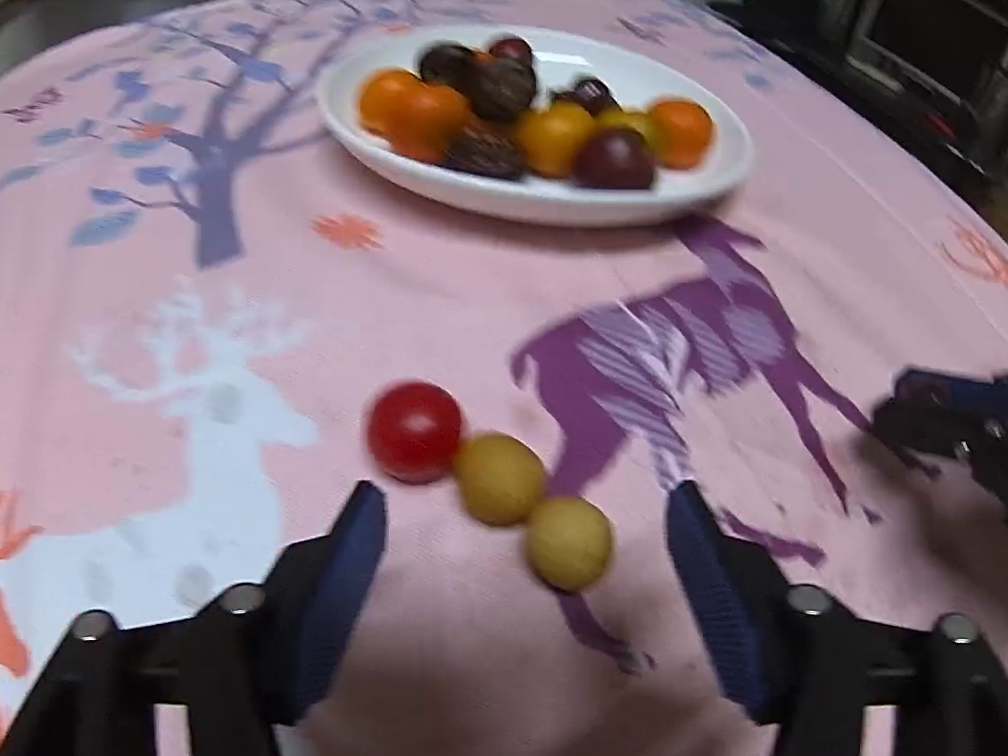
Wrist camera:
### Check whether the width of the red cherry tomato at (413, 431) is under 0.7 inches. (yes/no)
no

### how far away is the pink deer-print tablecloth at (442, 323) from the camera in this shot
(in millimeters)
about 208 millimeters

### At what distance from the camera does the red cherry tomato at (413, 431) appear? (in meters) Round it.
about 0.15 meters

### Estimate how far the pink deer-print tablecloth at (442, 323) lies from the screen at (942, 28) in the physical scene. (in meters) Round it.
about 1.56 meters

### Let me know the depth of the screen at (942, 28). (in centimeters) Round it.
about 92 centimeters

